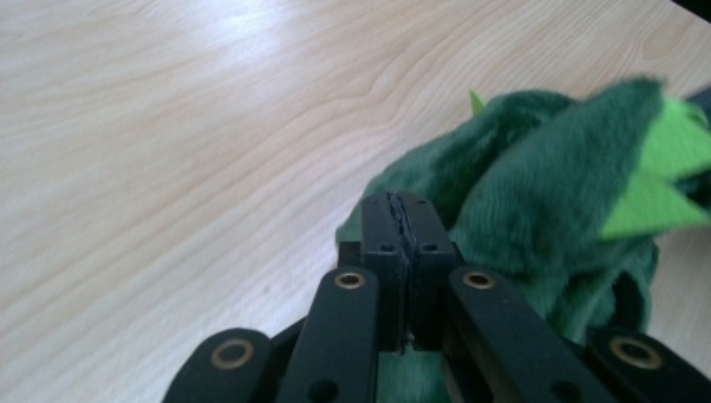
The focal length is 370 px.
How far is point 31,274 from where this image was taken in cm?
15.6

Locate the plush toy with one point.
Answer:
[545, 202]

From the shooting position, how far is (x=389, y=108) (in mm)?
235

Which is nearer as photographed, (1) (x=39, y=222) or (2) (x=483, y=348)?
(2) (x=483, y=348)

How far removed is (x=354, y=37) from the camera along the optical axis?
26.2cm

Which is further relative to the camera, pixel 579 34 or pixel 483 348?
pixel 579 34

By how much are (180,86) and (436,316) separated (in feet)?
0.68

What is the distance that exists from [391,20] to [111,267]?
0.25m

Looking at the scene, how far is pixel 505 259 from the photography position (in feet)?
0.34

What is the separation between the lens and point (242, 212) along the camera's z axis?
0.606ft

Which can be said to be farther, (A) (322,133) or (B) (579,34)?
(B) (579,34)

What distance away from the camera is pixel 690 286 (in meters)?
0.20

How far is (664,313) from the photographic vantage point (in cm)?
19.5

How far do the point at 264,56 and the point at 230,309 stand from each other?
0.16m

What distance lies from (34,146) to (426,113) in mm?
219

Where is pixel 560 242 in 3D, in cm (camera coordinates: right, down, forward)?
(6.7, 1.3, 11.8)

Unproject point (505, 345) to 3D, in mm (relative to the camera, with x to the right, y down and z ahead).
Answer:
(23, 22, 55)

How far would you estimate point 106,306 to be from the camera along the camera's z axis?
0.15 metres
